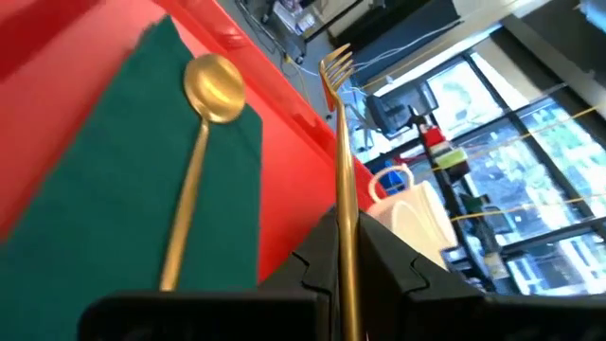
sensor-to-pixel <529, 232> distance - 121 inches
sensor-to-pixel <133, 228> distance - 6 inches
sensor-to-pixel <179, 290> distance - 6 inches
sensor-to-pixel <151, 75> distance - 8 inches
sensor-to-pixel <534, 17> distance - 153 inches
